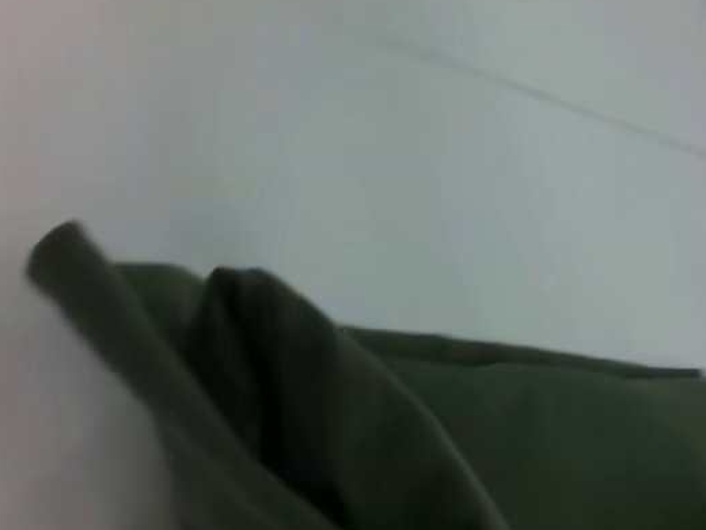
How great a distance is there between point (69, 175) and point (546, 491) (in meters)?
0.246

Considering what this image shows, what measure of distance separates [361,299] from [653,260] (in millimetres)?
295

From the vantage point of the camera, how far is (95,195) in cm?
29.1

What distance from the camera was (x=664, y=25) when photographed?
0.794 metres

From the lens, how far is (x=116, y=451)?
257 millimetres

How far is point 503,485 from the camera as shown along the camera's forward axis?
36.3cm

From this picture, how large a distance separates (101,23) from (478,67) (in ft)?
0.866

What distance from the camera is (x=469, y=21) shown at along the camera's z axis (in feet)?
1.755

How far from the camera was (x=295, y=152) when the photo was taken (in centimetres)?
37.1

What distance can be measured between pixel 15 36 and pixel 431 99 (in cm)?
23.7

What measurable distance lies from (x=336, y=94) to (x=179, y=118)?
0.332ft

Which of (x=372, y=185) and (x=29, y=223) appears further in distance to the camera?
(x=372, y=185)

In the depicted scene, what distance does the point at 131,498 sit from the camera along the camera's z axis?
0.254 meters

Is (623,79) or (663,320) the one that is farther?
(623,79)

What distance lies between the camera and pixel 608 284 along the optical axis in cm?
51.8

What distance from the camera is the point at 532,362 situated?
42.0 cm

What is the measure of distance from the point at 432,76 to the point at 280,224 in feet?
0.581

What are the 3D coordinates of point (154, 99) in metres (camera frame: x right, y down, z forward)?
(-0.079, -0.066, 0.328)

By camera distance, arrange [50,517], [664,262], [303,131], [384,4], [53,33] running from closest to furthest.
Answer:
1. [50,517]
2. [53,33]
3. [303,131]
4. [384,4]
5. [664,262]

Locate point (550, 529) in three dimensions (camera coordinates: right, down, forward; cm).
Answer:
(8.7, 11.7, 37.0)

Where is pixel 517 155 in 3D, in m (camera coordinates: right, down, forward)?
(0.100, -0.067, 0.507)

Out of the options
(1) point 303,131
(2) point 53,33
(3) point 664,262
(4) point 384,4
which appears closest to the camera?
(2) point 53,33

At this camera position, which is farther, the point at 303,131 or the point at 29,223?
the point at 303,131
